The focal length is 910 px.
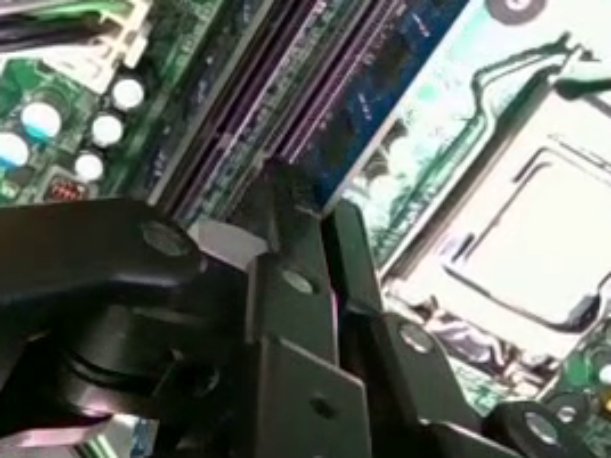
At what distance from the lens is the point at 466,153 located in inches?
7.56

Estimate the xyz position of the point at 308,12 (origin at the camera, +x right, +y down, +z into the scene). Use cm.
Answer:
(0.0, -4.0, 17.3)

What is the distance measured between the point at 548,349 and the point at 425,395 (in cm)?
10.6

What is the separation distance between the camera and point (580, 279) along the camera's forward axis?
0.669 ft

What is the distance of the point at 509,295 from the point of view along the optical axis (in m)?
0.205

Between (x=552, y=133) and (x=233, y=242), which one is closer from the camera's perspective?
(x=233, y=242)

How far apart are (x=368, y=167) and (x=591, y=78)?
4.7cm

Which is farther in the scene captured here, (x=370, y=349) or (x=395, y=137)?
(x=395, y=137)

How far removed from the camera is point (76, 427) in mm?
110

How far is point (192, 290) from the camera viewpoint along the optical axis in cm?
11.2

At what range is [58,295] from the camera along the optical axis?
9.5cm

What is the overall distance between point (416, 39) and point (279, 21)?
26 millimetres

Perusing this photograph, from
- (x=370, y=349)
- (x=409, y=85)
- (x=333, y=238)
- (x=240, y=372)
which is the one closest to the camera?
(x=240, y=372)

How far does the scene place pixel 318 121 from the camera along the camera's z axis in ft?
0.603

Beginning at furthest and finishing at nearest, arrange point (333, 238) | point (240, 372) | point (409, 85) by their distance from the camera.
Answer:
point (409, 85) > point (333, 238) > point (240, 372)

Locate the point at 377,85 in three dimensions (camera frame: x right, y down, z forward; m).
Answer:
(0.013, -0.027, 0.176)

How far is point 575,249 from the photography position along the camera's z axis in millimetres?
201

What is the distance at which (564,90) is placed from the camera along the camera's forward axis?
18.6cm

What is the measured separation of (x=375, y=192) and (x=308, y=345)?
87 millimetres

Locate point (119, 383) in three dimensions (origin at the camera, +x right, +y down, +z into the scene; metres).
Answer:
(-0.023, 0.019, 0.108)

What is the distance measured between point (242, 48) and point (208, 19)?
10 millimetres
